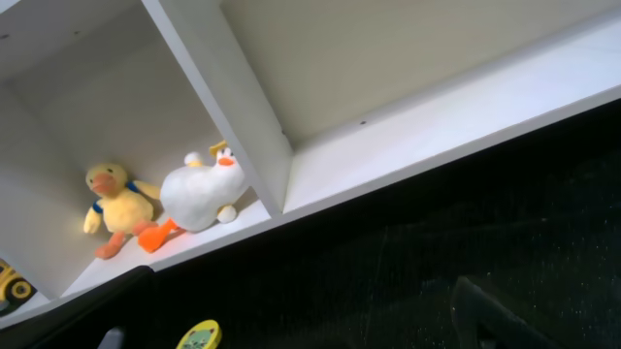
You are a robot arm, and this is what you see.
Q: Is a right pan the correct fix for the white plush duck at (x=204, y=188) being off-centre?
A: no
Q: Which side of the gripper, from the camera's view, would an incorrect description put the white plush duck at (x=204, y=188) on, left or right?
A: right
